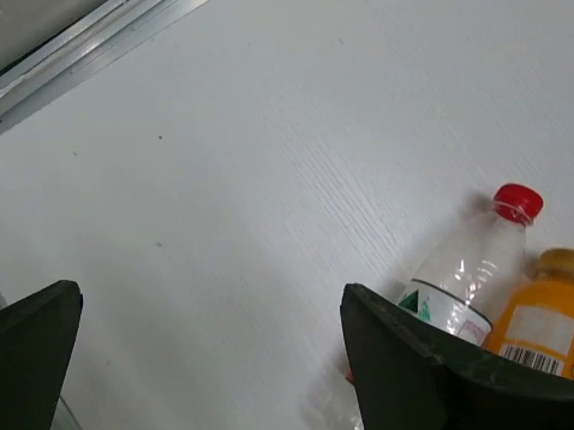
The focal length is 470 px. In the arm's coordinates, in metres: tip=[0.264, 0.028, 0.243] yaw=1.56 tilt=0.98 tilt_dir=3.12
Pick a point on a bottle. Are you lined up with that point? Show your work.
Bottle: pixel (550, 332)
Spot straight below the gripper: (217, 289)
Error right in the picture: about 0.222 m
Error up in the picture: about -0.029 m
Picture right, in the arm's axes = (cos(yaw), sin(yaw)) = (cos(1.56), sin(1.56)) = (0.011, 1.000)
Picture up, in the arm's axes = (-sin(yaw), cos(yaw)) = (-1.000, 0.011)
Move = error right * picture right + error up * picture up = 0.222 * (0.011, 1.000) + (-0.029) * (-1.000, 0.011) = (0.031, 0.222) m
Goal = tip + move = (0.264, 0.028) + (0.031, 0.222) = (0.295, 0.250) m
Length of the move = sqrt(0.031^2 + 0.222^2) = 0.224 m
Lined up (within 0.02 m)? 0.224 >= 0.02, so no
